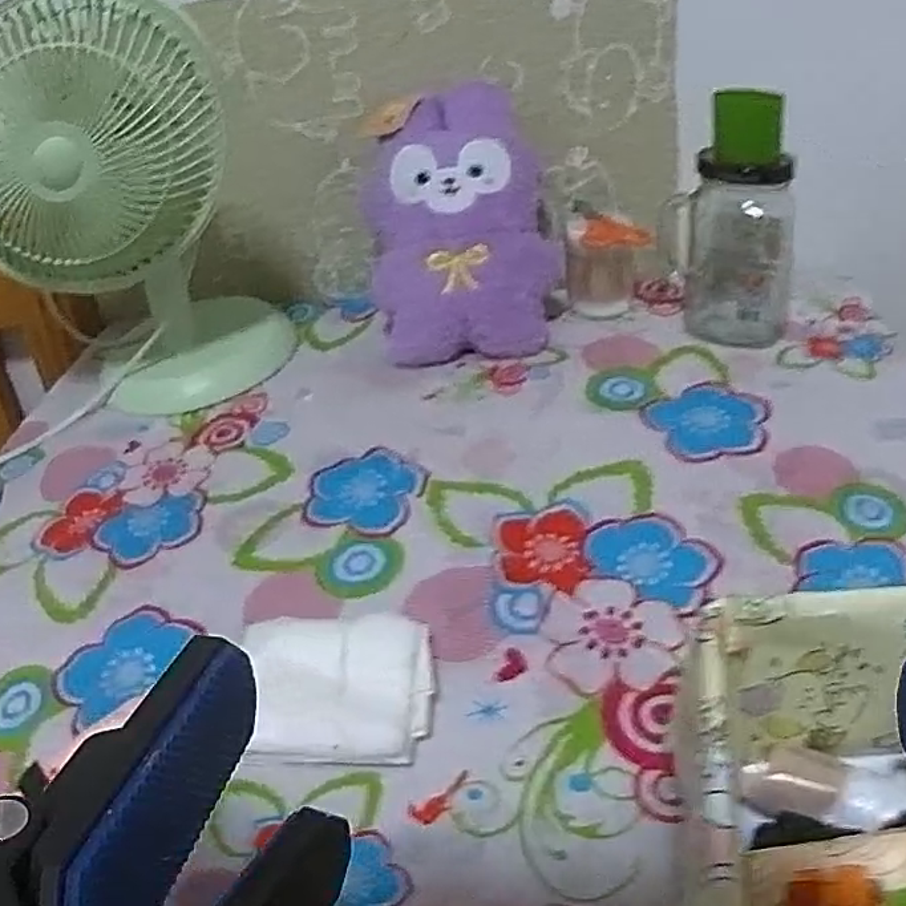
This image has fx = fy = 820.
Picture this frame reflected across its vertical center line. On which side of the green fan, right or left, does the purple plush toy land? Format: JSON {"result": "left"}
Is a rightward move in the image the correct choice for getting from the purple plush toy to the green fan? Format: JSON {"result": "no"}
